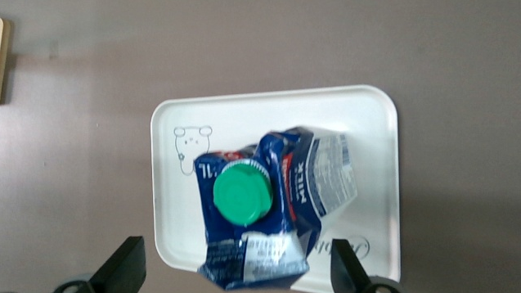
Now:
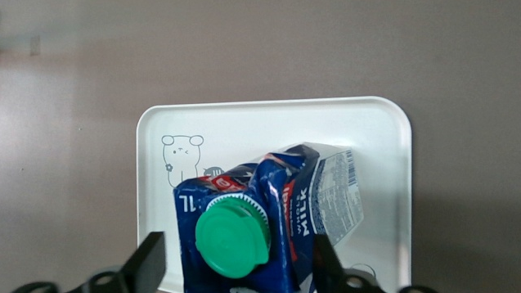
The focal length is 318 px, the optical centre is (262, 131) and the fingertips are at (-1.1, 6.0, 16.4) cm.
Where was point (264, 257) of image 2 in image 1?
[268, 205]
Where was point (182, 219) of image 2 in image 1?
[202, 185]
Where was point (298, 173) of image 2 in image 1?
[295, 147]
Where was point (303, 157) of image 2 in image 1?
[299, 134]
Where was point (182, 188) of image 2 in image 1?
[201, 160]
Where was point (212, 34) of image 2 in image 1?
[217, 34]
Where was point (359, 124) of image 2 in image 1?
[351, 111]
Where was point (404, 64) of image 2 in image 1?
[390, 56]
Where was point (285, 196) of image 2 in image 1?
[284, 167]
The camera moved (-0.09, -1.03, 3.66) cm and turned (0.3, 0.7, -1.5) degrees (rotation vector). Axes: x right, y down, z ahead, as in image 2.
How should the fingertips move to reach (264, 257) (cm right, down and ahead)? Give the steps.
Same point in image 1: (268, 205)
Lens distortion: small
With the camera's turn undone = (268, 205) rotated by (-0.3, -0.7, 1.5) degrees = (262, 207)
Disparity in y = 207 − 257 = -50 px
Pixels from centre = 207 − 131 = 76 px
Depth = (focal length × move down − pixels from centre × move ahead) ÷ disparity = (318 × (-1.03) − 76 × 3.66) ÷ (-50) = (-327.54 − 278.16) ÷ (-50) = -605.7 ÷ (-50) = 12.1 cm
Right of the camera = (x − centre x) × depth ÷ focal length = (264 − 262) × 12.1 ÷ 318 = 0.1 cm
Down from the camera = (y − centre y) × depth ÷ focal length = (257 − 131) × 12.1 ÷ 318 = 4.8 cm
From the fingertips = (right, down, depth) − fingertips = (0.1, 4.8, 12.1) − (-1.1, 6.0, 16.4) = (1.2, -1.2, -4.3) cm
Would the fingertips close on that exact spot? maybe
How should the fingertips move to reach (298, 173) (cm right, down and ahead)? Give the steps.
Same point in image 1: (295, 147)
Lens distortion: small
With the camera's turn undone = (295, 147) rotated by (-0.3, -0.7, 1.5) degrees = (291, 149)
Disparity in y = 149 − 173 = -24 px
Pixels from centre = 149 − 131 = 18 px
Depth = (focal length × move down − pixels from centre × move ahead) ÷ disparity = (318 × (-1.03) − 18 × 3.66) ÷ (-24) = (-327.54 − 65.88) ÷ (-24) = -393.42 ÷ (-24) = 16.4 cm
Right of the camera = (x − centre x) × depth ÷ focal length = (298 − 262) × 16.4 ÷ 318 = 1.9 cm
Down from the camera = (y − centre y) × depth ÷ focal length = (173 − 131) × 16.4 ÷ 318 = 2.2 cm
From the fingertips = (right, down, depth) − fingertips = (1.9, 2.2, 16.4) − (-1.1, 6.0, 16.4) = (3.0, -3.8, 0.0) cm
Would the fingertips close on that exact spot? no
